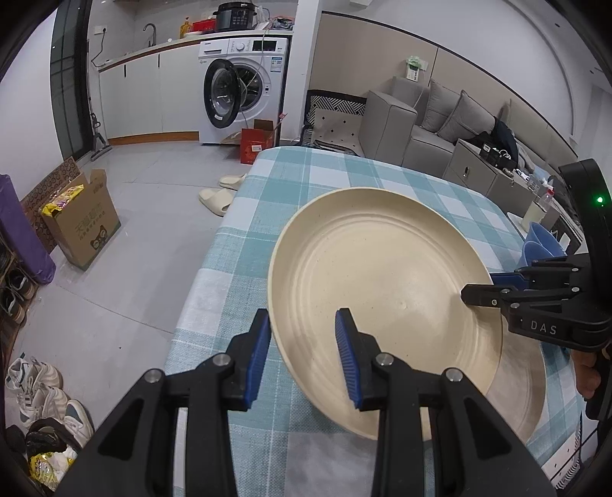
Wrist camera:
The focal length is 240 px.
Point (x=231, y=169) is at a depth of 1323 millimeters.
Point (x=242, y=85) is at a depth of 1072 millimeters.
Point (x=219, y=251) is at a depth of 266 millimeters.
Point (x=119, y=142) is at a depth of 1569 millimeters.
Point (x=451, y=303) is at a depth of 160 millimeters.
